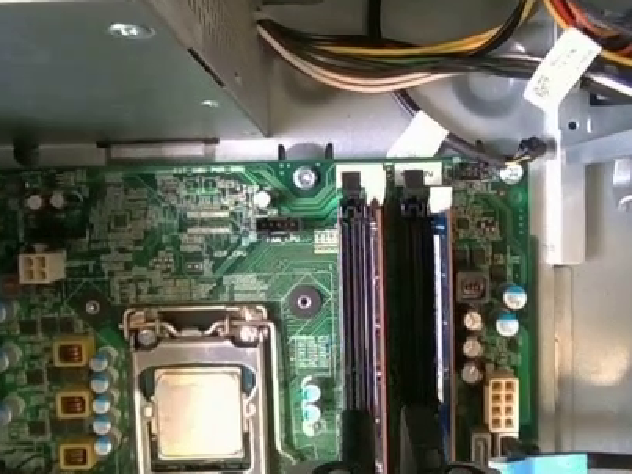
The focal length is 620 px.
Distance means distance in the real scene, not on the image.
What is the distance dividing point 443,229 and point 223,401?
0.317 ft

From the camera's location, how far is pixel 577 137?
219 mm

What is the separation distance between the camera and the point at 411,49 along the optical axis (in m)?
0.215

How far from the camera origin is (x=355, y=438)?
5.55 inches

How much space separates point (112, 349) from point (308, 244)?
0.078 metres

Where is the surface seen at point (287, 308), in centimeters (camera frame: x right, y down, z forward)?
(-1.0, 2.5, 22.0)

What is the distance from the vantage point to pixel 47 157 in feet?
0.742

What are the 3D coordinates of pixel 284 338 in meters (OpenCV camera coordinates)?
(-0.011, 0.036, 0.220)

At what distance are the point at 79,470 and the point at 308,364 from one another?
3.55 inches

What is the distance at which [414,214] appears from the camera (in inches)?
7.95

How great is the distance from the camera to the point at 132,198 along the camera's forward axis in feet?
0.721

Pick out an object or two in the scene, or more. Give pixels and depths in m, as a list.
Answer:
- processor (198, 413): 0.217 m

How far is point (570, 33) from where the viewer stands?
0.183 metres

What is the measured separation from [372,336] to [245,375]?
4.7 centimetres

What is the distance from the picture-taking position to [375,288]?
0.664 ft

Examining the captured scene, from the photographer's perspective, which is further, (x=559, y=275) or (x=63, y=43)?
(x=559, y=275)

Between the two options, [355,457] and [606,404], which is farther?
[606,404]
